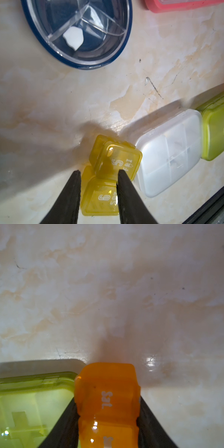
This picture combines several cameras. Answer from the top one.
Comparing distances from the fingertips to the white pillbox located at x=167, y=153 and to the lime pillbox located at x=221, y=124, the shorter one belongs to the white pillbox.
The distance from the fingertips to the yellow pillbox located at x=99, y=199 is 18 millimeters.
